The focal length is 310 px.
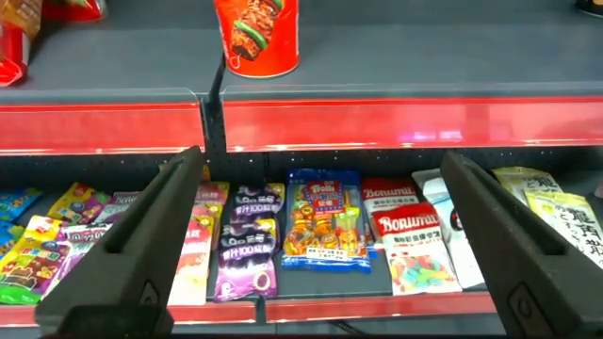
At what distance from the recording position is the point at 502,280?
0.09 metres

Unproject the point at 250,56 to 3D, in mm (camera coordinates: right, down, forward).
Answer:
(-40, -97, 249)

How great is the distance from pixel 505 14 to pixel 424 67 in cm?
19.5

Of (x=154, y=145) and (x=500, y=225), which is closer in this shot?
(x=500, y=225)

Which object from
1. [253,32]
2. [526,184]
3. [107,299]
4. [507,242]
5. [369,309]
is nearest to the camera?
[107,299]

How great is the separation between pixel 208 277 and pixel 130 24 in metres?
0.41

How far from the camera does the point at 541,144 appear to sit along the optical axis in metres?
0.26

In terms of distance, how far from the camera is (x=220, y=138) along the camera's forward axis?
258mm

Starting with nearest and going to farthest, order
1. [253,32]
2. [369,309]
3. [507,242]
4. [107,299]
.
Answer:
[107,299], [507,242], [253,32], [369,309]

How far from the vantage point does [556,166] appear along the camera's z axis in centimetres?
74.3

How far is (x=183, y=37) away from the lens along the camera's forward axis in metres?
0.32

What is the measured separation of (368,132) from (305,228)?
379 mm

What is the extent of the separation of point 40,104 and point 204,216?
0.40 metres

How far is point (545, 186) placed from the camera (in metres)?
0.70

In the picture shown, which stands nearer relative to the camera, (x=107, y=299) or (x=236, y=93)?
(x=107, y=299)

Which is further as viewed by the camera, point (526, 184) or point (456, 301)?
point (526, 184)

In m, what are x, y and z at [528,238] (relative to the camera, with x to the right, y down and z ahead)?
(0.063, 0.017, 0.085)

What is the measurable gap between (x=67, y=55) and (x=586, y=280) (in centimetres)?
38.3

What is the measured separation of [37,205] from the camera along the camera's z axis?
0.67 metres

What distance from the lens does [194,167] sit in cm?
11.9

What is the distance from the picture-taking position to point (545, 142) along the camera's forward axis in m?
0.26

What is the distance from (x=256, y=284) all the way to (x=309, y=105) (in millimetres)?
399

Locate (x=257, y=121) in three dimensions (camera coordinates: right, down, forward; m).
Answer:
(-0.033, -0.043, 0.245)
